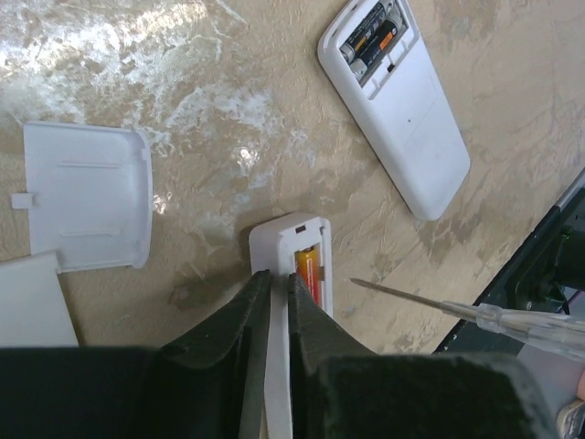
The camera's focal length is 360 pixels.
| the battery @ (x=375, y=18) camera depth | 6.4 in |
| the screwdriver @ (x=547, y=331) camera depth | 4.3 in |
